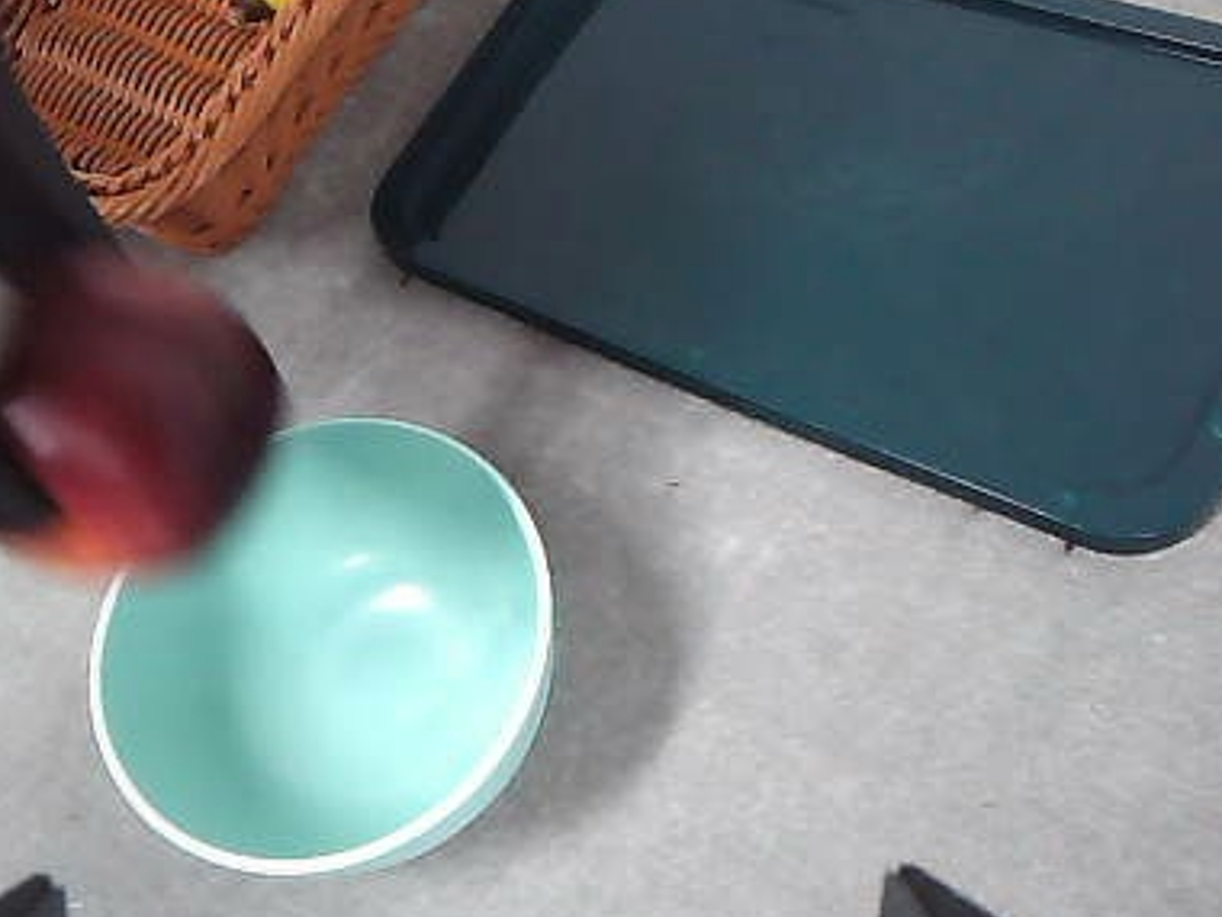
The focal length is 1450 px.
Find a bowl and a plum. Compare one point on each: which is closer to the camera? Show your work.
Bowl: at (323, 657), depth ≈ 39.6 cm
Plum: at (133, 403), depth ≈ 23.6 cm
Comparison: 23.6 < 39.6
Closer to the camera: plum
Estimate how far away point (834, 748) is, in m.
0.361
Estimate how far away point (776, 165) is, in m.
0.438
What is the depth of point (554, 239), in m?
0.449
